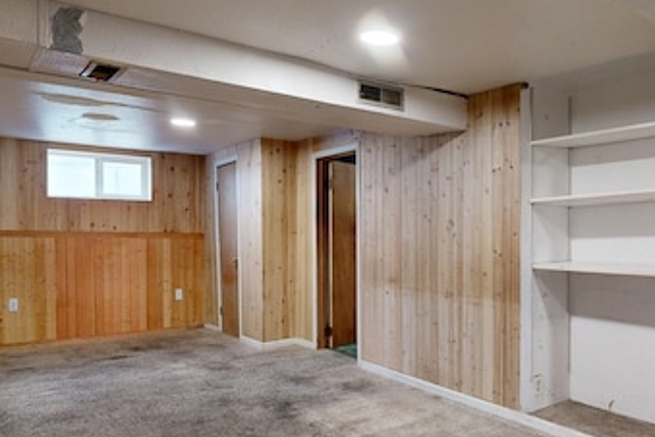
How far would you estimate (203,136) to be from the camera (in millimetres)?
6000

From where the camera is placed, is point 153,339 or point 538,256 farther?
point 153,339

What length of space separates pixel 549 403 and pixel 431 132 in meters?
2.10

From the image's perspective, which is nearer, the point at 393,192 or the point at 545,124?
the point at 545,124

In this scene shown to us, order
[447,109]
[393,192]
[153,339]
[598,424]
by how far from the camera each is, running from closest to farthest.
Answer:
[598,424]
[447,109]
[393,192]
[153,339]

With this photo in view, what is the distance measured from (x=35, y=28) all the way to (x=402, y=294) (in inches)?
123

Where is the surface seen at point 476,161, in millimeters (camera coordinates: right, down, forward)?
(1067, -397, 3946)

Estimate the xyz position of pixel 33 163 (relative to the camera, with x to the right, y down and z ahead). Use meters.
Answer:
(-3.16, -0.58, 6.56)

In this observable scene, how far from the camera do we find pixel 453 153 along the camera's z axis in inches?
163

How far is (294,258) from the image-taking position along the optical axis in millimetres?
6299

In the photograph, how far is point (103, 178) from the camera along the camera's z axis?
277 inches

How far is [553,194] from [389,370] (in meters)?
2.02

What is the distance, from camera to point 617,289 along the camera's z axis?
3.55 meters

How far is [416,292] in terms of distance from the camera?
4477 millimetres

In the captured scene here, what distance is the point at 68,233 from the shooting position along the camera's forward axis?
6732mm

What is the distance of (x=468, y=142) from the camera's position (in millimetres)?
4015

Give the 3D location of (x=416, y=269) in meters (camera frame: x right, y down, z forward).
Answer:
(0.73, 0.42, 4.47)

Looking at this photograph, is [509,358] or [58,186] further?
[58,186]

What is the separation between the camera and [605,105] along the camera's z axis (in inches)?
143

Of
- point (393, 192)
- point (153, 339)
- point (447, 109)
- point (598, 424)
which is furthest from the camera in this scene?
point (153, 339)

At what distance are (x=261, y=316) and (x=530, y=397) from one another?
317 centimetres

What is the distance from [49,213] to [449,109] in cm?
482

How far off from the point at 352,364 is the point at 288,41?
10.5 feet
